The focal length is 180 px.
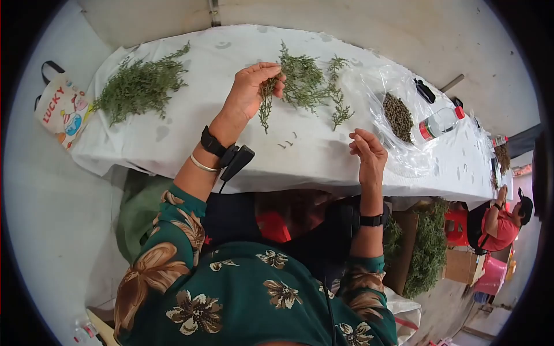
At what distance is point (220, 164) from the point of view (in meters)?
0.306

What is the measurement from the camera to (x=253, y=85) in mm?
253

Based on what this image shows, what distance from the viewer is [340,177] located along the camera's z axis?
15.97 inches

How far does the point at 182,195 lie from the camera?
0.295 meters

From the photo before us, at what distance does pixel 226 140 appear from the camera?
290 mm

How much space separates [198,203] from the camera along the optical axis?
312 mm

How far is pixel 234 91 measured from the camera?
0.849 ft

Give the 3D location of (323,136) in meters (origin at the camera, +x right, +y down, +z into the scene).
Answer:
(0.117, -0.098, 0.411)

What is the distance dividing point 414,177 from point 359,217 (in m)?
0.260

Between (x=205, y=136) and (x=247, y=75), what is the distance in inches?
4.99

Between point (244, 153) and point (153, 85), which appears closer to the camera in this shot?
point (244, 153)

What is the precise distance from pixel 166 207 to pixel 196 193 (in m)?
0.063

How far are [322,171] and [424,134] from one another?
1.111 ft

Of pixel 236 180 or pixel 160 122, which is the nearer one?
pixel 160 122

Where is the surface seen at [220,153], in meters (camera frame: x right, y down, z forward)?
(-0.096, -0.040, 0.294)

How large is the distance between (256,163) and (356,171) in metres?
0.245

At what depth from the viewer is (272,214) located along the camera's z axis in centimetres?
91.9

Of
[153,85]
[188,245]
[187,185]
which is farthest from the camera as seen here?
[153,85]

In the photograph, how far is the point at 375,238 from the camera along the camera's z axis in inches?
13.03

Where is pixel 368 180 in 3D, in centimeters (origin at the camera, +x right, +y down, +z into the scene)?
(19.1, 0.9, 33.0)

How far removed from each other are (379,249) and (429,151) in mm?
362

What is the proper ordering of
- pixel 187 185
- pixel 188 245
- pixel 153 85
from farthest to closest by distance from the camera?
pixel 153 85
pixel 187 185
pixel 188 245
